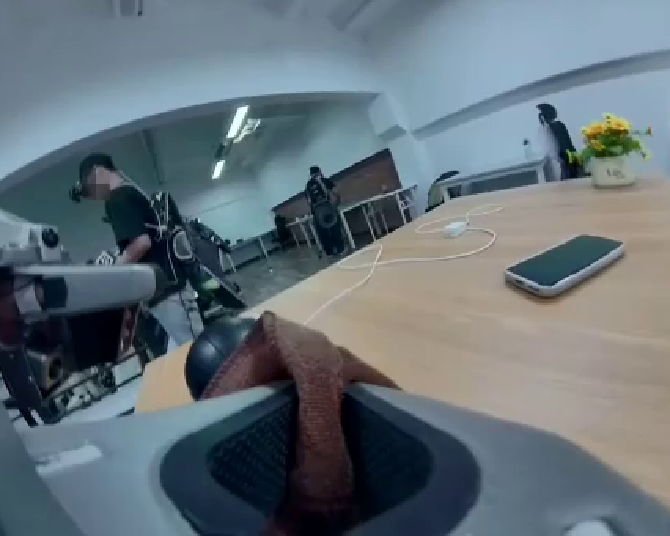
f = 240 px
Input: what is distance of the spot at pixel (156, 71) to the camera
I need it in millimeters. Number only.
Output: 1322
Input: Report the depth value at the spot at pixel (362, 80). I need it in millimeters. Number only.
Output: 2509
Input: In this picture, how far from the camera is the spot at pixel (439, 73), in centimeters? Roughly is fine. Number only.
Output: 223
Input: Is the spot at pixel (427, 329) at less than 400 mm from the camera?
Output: yes
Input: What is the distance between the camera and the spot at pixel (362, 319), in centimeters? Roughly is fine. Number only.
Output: 30
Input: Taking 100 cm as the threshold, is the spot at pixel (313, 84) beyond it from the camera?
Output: yes
